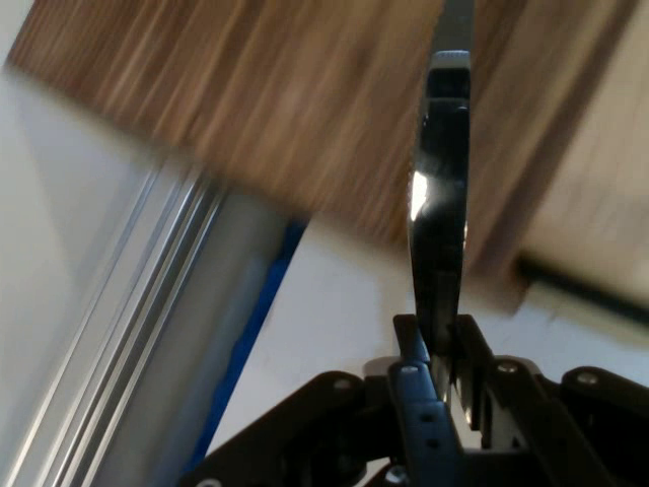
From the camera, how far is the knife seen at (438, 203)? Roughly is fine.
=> The camera is 0.15 m from the knife seen at (438, 203).
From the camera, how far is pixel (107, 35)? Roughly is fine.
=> The camera is 0.45 m from pixel (107, 35).
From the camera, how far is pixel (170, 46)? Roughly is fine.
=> The camera is 0.42 m from pixel (170, 46).
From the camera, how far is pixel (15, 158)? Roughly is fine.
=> The camera is 0.58 m from pixel (15, 158).
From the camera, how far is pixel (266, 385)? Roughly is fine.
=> The camera is 0.48 m from pixel (266, 385).
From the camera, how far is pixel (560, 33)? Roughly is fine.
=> The camera is 0.31 m from pixel (560, 33).
